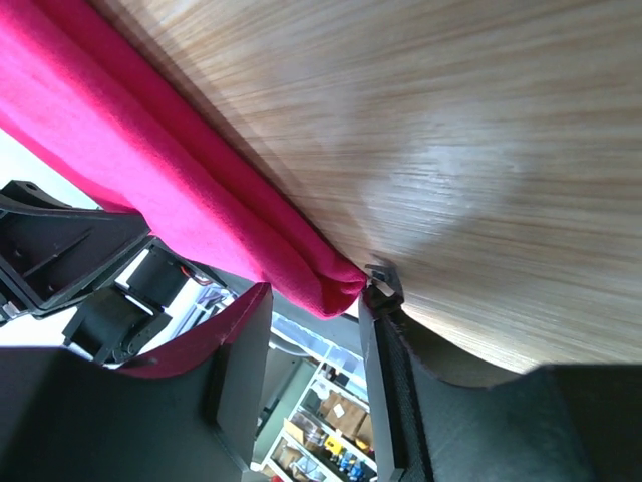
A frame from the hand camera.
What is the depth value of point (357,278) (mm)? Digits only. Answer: 135
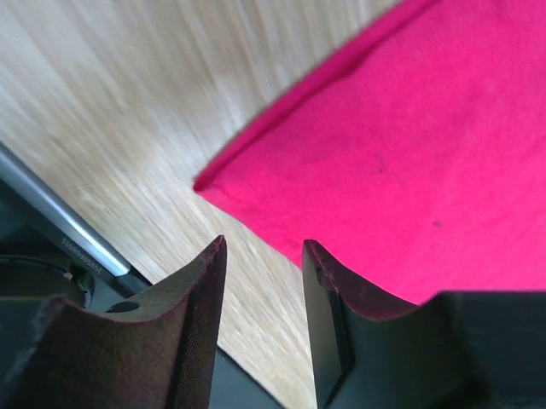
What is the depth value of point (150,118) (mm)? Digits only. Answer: 153
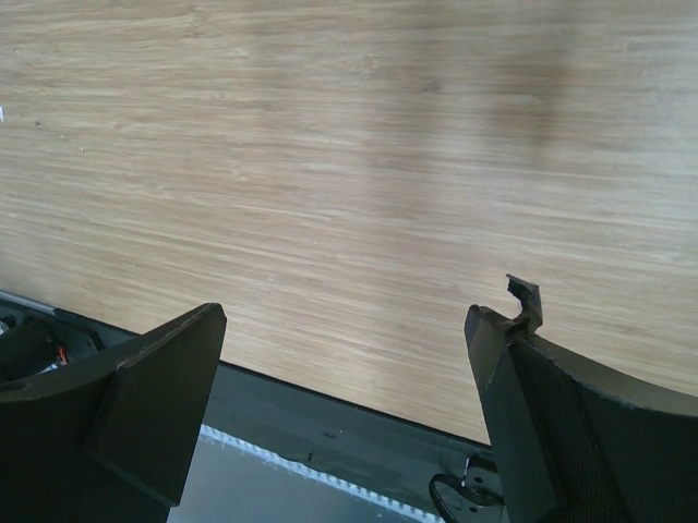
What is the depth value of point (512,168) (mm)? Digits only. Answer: 208
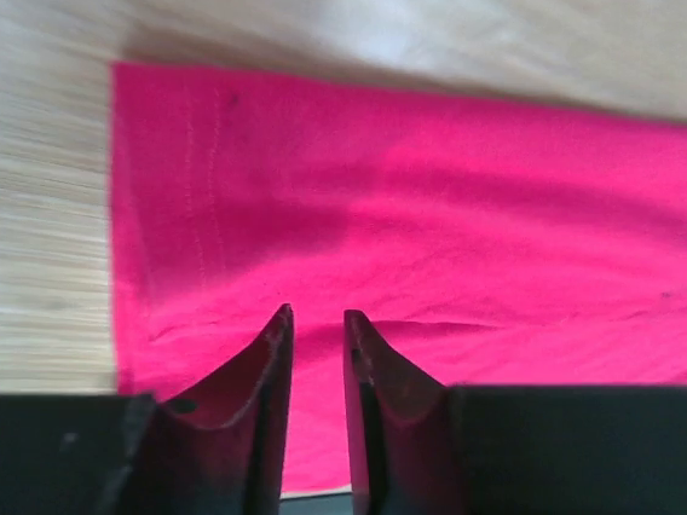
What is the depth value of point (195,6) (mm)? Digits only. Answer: 104
